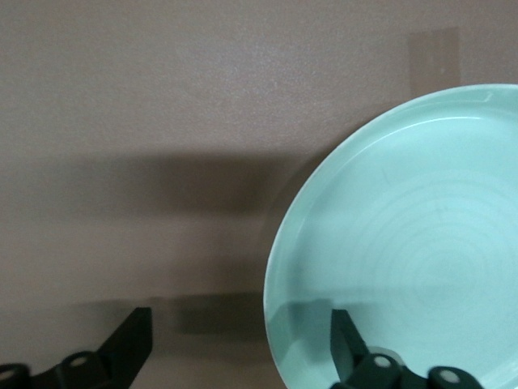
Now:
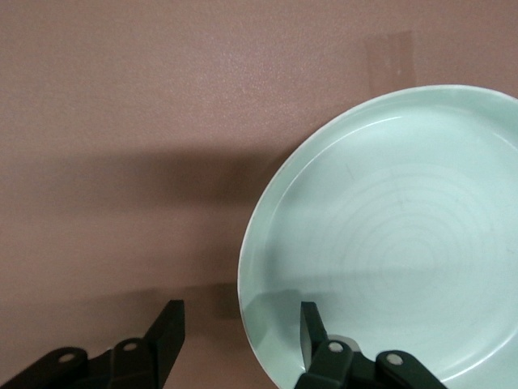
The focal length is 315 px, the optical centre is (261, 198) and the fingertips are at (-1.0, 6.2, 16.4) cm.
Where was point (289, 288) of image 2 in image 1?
[317, 298]
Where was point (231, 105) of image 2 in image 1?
[261, 101]
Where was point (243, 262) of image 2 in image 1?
[270, 270]
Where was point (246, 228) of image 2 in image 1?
[276, 234]
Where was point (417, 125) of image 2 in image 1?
[460, 128]
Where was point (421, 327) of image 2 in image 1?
[456, 345]
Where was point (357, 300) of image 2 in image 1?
[387, 313]
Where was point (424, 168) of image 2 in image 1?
[466, 175]
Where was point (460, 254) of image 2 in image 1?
[501, 269]
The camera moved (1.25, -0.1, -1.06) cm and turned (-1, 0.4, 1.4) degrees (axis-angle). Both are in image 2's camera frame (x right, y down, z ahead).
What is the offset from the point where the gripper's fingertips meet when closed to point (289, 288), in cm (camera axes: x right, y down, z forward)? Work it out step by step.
Same point in image 1: (317, 298)
Lens distortion: small
With the camera's turn undone = (317, 298) rotated by (1, -0.4, -1.4) degrees = (317, 291)
Shift in x = 317 − 289 = 28 px
Pixels from centre = 317 − 261 = 56 px
Depth = (focal length × move right − pixels from centre × move ahead) / shift = (315 × 1.25 − 56 × (-1.06)) / 28 = (393.75 − (-59.36)) / 28 = 453.11 / 28 = 16.2 cm
Right of the camera = (x − centre x) × depth / focal length = (289 − 261) × 16.2 / 315 = 1.4 cm
Down from the camera = (y − centre y) × depth / focal length = (288 − 198) × 16.2 / 315 = 4.6 cm
From the fingertips = (right, down, depth) − fingertips = (1.4, 4.6, 16.2) − (-1.0, 6.2, 16.4) = (2.4, -1.6, -0.2) cm
If I closed now, would that point be between the fingertips? maybe
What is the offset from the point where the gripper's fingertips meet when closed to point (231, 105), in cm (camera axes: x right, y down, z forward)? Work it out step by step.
Same point in image 1: (261, 101)
Lens distortion: small
With the camera's turn undone = (261, 101) rotated by (1, -0.4, -1.4) degrees = (256, 95)
Shift in x = 256 − 231 = 25 px
Pixels from centre = 256 − 261 = -5 px
Depth = (focal length × move right − pixels from centre × move ahead) / shift = (315 × 1.25 − (-5) × (-1.06)) / 25 = (393.75 − 5.3) / 25 = 388.45 / 25 = 15.5 cm
Right of the camera = (x − centre x) × depth / focal length = (231 − 261) × 15.5 / 315 = -1.5 cm
Down from the camera = (y − centre y) × depth / focal length = (105 − 198) × 15.5 / 315 = -4.6 cm
From the fingertips = (right, down, depth) − fingertips = (-1.5, -4.6, 15.5) − (-1.0, 6.2, 16.4) = (-0.5, -10.8, -0.9) cm
If I closed now, would that point be between the fingertips? no
